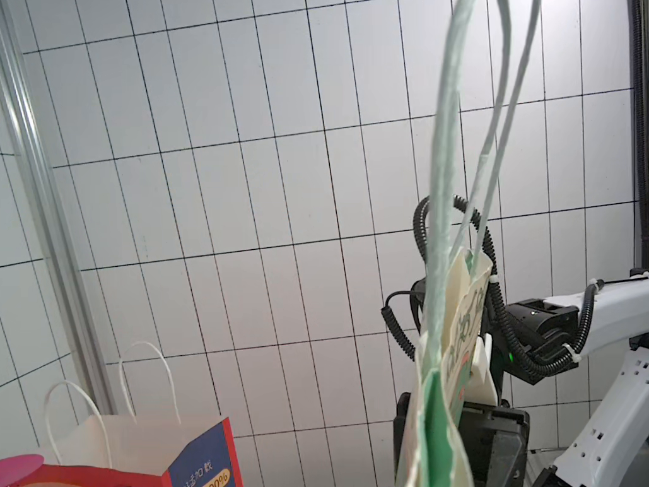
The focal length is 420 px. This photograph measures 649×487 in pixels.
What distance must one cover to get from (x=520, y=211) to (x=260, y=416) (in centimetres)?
58.0

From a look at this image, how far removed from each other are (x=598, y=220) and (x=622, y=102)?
17.5 centimetres

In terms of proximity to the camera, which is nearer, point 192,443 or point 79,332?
point 192,443

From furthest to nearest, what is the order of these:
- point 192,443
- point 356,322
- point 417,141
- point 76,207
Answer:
point 76,207
point 356,322
point 417,141
point 192,443

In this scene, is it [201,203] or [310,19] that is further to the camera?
[201,203]

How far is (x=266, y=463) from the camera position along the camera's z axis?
2.664ft

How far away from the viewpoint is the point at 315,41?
2.298 feet

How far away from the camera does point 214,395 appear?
81.4 centimetres

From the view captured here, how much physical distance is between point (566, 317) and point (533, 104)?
388 mm

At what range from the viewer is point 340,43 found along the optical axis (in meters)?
0.693

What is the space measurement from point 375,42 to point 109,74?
425mm

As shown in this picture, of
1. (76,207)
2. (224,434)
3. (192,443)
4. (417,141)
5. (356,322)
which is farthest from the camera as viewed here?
(76,207)

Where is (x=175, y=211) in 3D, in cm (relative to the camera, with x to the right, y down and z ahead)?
(-23.9, -4.6, 78.2)

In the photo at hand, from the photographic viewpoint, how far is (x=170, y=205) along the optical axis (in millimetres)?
783

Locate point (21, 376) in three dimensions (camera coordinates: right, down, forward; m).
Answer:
(-0.450, 0.195, 0.734)

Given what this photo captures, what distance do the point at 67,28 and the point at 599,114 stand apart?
2.757ft

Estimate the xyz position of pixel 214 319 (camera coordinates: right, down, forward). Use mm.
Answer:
(-186, 130, 795)

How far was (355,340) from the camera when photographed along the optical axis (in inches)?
29.50

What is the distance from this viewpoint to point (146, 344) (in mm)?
826

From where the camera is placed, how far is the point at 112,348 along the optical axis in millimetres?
839

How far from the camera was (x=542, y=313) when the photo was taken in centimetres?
39.4

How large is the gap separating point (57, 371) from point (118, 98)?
0.434 meters

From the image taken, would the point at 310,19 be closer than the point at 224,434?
No
